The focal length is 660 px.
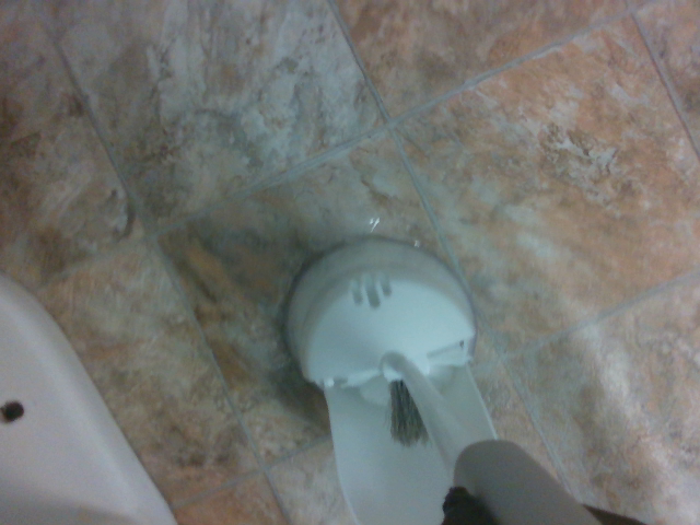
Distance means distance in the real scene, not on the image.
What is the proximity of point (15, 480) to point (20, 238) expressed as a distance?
0.576 ft

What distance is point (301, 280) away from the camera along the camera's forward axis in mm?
493

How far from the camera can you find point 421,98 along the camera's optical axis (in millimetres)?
491

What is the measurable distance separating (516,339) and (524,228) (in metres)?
0.083

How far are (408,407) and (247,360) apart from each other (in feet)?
0.521

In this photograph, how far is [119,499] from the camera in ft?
1.576

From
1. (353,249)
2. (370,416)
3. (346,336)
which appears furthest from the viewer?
(353,249)

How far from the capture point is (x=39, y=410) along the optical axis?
1.577ft

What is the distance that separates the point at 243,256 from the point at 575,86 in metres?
0.275

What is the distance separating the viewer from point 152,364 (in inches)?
19.59

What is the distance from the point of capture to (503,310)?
491 millimetres

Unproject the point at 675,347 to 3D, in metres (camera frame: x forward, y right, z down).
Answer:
(0.489, 0.236, 0.067)

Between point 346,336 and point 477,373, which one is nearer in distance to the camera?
point 346,336

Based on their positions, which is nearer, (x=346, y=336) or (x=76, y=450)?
(x=346, y=336)

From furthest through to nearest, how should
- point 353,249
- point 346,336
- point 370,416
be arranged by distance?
point 353,249 → point 370,416 → point 346,336

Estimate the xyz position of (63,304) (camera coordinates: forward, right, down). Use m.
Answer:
(0.498, -0.215, 0.037)

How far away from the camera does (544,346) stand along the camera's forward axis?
1.608 feet

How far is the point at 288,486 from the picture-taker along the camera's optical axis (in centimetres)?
49.6

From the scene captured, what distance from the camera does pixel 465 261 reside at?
0.492 meters

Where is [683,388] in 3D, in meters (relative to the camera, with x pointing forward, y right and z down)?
(0.489, 0.241, 0.097)

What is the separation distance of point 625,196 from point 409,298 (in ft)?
0.814

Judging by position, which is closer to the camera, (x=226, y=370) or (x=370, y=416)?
(x=370, y=416)

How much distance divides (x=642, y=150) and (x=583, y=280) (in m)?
0.105
